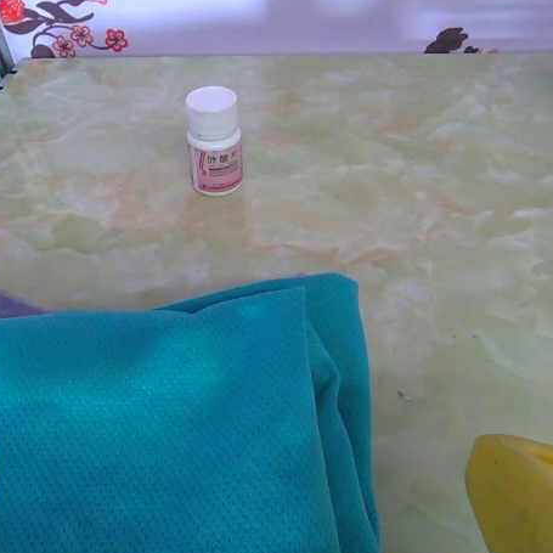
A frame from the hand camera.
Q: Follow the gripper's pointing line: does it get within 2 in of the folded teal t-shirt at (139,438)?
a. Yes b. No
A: a
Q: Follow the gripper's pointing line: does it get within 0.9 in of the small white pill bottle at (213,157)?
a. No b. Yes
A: b
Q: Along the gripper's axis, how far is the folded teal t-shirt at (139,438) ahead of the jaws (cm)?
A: 1.0 cm
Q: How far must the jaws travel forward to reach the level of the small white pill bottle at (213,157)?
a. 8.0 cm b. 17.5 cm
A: b
